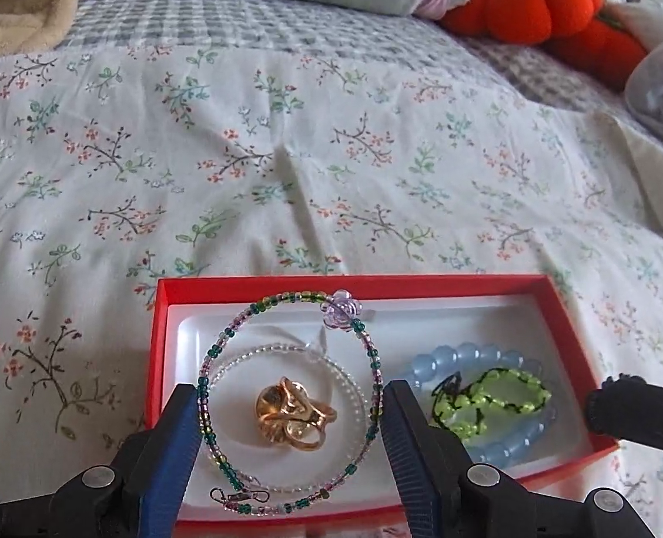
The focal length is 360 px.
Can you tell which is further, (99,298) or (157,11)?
(157,11)

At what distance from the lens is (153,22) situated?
0.394 metres

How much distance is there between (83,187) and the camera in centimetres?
27.5

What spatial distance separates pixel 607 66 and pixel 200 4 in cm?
70.2

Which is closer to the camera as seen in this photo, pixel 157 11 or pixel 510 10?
pixel 157 11

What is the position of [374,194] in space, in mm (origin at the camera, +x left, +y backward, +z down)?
(-32, -315, -55)

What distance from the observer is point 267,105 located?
1.141ft

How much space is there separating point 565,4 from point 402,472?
31.72 inches

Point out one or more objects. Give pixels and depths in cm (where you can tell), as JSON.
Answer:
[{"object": "clear bead bracelet", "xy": [277, 352]}, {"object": "orange pumpkin plush", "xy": [541, 5], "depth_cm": 58.0}, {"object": "pale blue bead bracelet", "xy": [464, 355]}, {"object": "red box", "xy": [171, 290], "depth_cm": 16.0}, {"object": "gold ring", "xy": [291, 410]}]

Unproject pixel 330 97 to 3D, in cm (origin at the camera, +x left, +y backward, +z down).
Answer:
(-0.1, -36.4, -15.3)

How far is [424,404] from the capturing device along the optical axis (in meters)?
0.157

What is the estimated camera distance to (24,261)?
0.207 m

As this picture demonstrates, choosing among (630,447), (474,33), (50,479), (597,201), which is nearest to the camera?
(50,479)

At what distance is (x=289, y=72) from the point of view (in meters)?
0.360

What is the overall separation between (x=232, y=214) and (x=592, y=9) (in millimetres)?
777

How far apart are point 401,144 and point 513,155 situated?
0.126 m

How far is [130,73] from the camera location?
31.8cm

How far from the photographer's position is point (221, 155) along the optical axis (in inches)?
12.73
